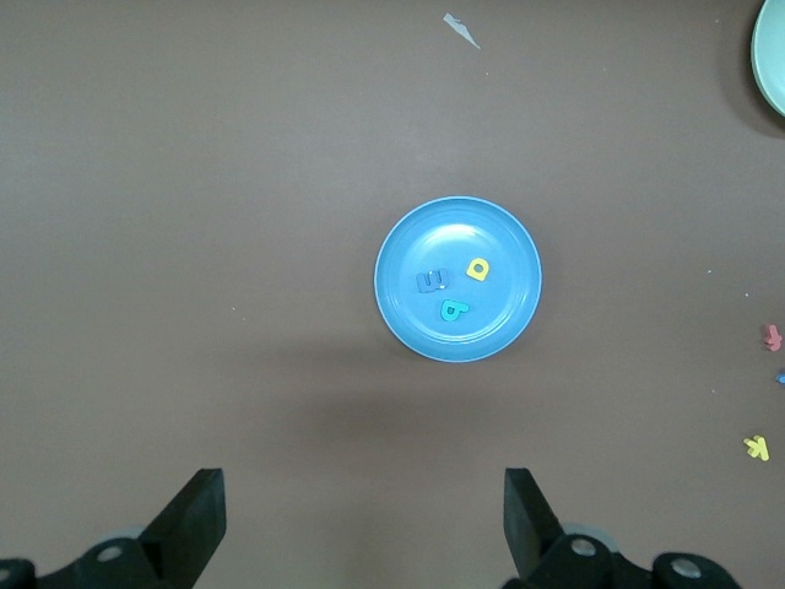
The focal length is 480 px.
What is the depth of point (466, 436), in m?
0.61
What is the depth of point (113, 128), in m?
0.57
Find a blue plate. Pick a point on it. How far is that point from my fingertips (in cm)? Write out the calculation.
Where the fingertips would meet: pixel (366, 479), depth: about 16.4 cm
Blue plate: pixel (459, 273), depth: about 58.1 cm
Ahead = object depth - fingertip depth = 58.1 - 16.4 = 41.7 cm
Right of the fingertips: about 8.7 cm
Down from the fingertips: about -9.5 cm
Straight-line distance = sqrt(ahead^2 + right^2 + down^2) = sqrt(41.7^2 + 8.7^2 + (-9.5)^2) = 43.6 cm
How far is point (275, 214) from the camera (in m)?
0.58
